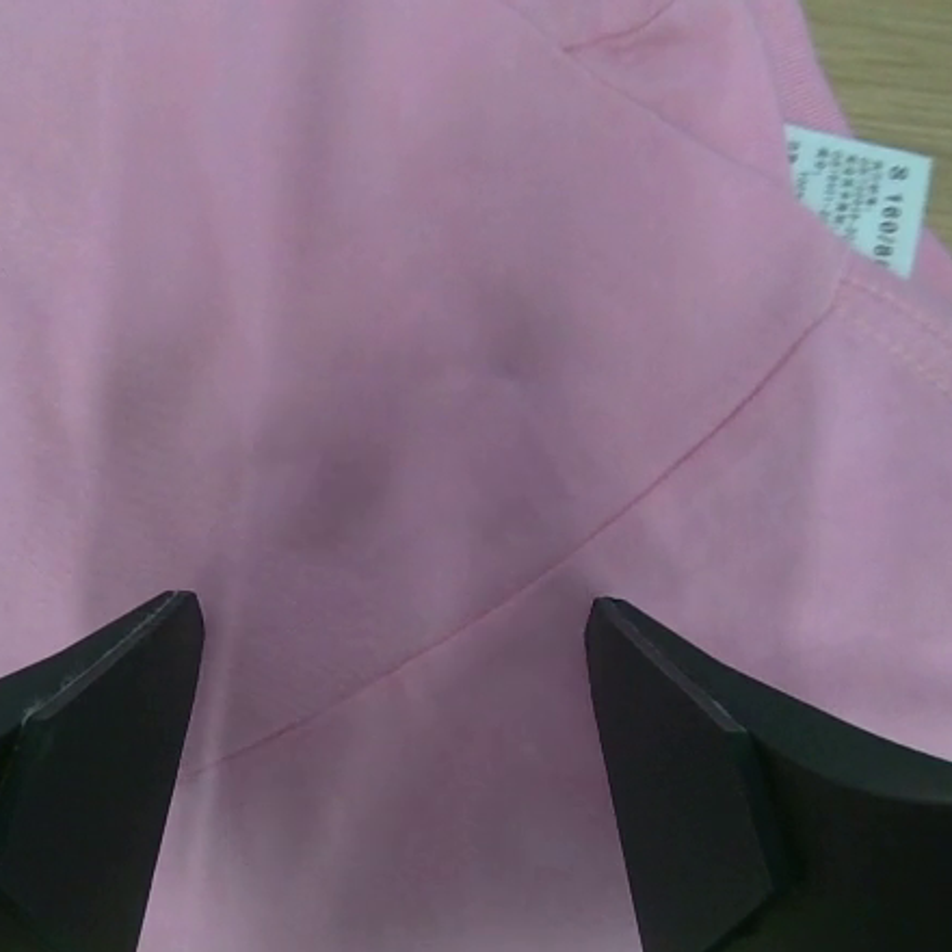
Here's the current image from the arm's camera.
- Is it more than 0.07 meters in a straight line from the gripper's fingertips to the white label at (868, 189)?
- yes
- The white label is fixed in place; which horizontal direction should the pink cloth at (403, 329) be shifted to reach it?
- right
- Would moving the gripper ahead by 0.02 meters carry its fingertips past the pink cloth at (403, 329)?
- no
